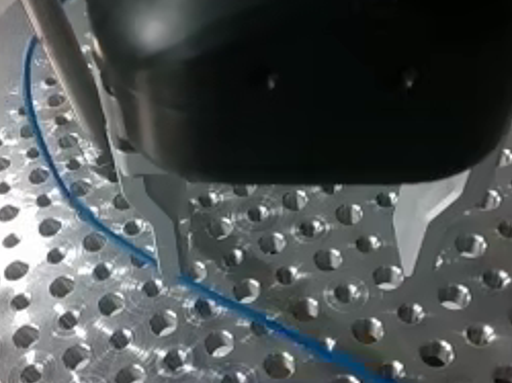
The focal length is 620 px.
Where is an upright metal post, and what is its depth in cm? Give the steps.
Location: (56, 62)
Edge pixels: (51, 68), (80, 54)
Span in the image = √((80 − 51)² + (68 − 54)²) = 32 px
Actual span ≈ 1.1 cm
Depth = focal length × actual span ÷ span in the image = 620 × 1.1 ÷ 32 = 21.3 cm
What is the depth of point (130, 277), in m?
0.210
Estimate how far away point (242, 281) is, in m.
0.202
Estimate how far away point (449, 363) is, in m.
0.176
